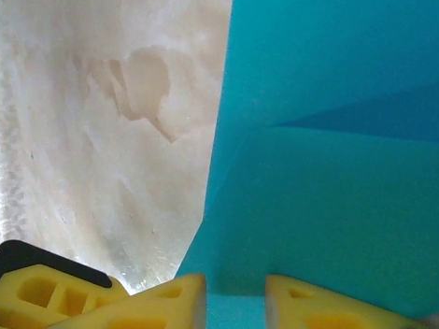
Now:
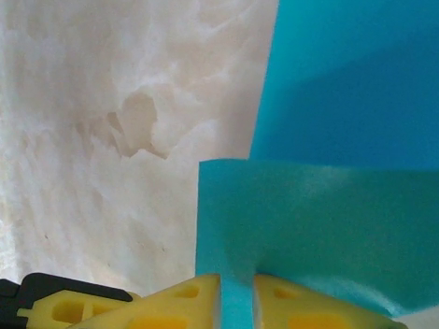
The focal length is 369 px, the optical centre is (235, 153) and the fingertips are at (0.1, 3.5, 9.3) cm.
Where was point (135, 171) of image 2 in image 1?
[135, 139]
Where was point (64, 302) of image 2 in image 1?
[36, 278]
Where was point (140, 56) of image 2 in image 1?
[160, 6]
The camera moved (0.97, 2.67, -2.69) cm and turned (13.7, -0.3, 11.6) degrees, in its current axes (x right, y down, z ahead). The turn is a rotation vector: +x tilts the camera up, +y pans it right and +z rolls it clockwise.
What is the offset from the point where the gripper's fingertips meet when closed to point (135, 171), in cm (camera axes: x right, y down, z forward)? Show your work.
Match in image 1: (135, 139)
Lens distortion: small
With the camera's turn undone = (135, 139) rotated by (-13.7, 0.3, -11.6) degrees = (143, 249)
Parallax in y = 249 - 171 = 78 px
Pixels from centre = 249 - 153 = 96 px
Depth = (focal length * move down - pixels from centre * move ahead) / parallax = (369 * 2.67 - 96 * (-2.69)) / 78 = (985.23 - (-258.24)) / 78 = 1243.47 / 78 = 15.9 cm
Right of the camera = (x - centre x) * depth / focal length = (135 - 235) * 15.9 / 369 = -4.3 cm
Down from the camera = (y - centre y) * depth / focal length = (171 - 153) * 15.9 / 369 = 0.8 cm
Offset = (right, down, depth) - fingertips = (-4.3, 0.8, 15.9) - (0.1, 3.5, 9.3) = (-4.4, -2.7, 6.6) cm
Is that point where the fingertips would close? no
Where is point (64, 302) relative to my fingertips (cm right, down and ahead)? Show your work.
Match in image 1: (36, 278)
Lens distortion: small
With the camera's turn undone = (36, 278) rotated by (-13.7, 0.3, -11.6) degrees = (54, 431)
Parallax in y = 431 - 302 = 129 px
Pixels from centre = 431 - 153 = 278 px
Depth = (focal length * move down - pixels from centre * move ahead) / parallax = (369 * 2.67 - 278 * (-2.69)) / 129 = (985.23 - (-747.82)) / 129 = 1733.05 / 129 = 13.4 cm
Right of the camera = (x - centre x) * depth / focal length = (64 - 235) * 13.4 / 369 = -6.2 cm
Down from the camera = (y - centre y) * depth / focal length = (302 - 153) * 13.4 / 369 = 5.4 cm
Offset = (right, down, depth) - fingertips = (-6.2, 5.4, 13.4) - (0.1, 3.5, 9.3) = (-6.3, 1.9, 4.1) cm
Is that point where the fingertips would close? no
